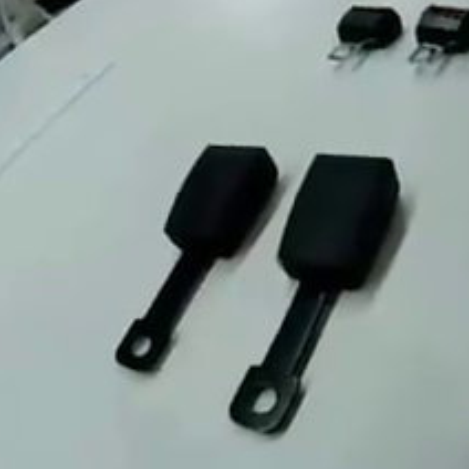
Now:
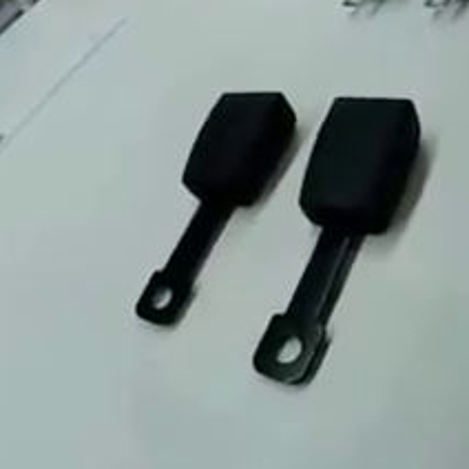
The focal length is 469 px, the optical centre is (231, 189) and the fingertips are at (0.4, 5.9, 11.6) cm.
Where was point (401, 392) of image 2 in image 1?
[373, 443]
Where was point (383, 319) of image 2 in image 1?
[359, 372]
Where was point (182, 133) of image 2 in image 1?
[167, 183]
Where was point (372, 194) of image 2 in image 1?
[349, 251]
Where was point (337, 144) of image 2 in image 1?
[316, 201]
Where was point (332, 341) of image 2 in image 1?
[307, 393]
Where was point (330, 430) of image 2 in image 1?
out of view
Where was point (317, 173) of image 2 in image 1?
[296, 228]
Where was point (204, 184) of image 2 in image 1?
[186, 235]
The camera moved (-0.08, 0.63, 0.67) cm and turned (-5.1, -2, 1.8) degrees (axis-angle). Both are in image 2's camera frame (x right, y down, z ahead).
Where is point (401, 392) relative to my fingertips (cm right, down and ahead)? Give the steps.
Match in image 1: (373, 443)
Lens distortion: too large to triangulate
Depth ≈ 16.9 cm
Right of the camera ≈ 6.9 cm
Down from the camera ≈ 8.3 cm
Offset = (right, down, depth) − fingertips = (6.9, 8.3, 16.9) − (0.4, 5.9, 11.6) = (6.5, 2.4, 5.3) cm
Between the fingers? no
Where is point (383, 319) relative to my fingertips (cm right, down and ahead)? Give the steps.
Match in image 1: (359, 372)
Lens distortion: too large to triangulate
Depth ≈ 19.4 cm
Right of the camera ≈ 6.7 cm
Down from the camera ≈ 5.8 cm
Offset = (right, down, depth) − fingertips = (6.7, 5.8, 19.4) − (0.4, 5.9, 11.6) = (6.3, -0.1, 7.8) cm
Between the fingers? no
